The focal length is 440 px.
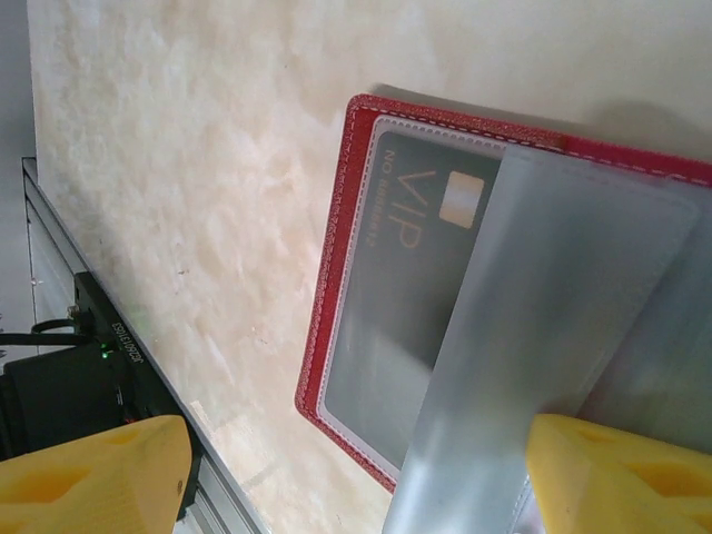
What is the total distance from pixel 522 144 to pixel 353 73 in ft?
0.189

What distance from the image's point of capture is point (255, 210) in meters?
0.168

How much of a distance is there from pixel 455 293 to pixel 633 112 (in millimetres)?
49

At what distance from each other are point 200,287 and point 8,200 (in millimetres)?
416

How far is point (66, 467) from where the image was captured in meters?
0.071

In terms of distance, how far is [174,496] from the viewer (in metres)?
0.087

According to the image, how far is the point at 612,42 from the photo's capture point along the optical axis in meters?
0.079

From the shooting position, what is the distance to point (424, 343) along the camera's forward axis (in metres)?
0.110

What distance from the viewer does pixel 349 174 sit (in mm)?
122

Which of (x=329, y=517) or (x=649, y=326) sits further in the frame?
(x=329, y=517)

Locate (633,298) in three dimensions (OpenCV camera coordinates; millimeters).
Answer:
(48, 5, 76)

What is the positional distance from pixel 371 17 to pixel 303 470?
15.9 centimetres

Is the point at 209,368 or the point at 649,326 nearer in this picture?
the point at 649,326

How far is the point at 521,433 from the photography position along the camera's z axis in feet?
0.299

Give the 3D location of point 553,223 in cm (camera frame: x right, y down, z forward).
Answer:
(3.6, -0.9, 8.1)

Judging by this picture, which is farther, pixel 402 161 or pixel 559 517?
pixel 402 161

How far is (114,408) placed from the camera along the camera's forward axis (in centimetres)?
27.6

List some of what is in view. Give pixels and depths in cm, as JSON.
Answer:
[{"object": "card holder", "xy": [330, 278], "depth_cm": 13.4}]
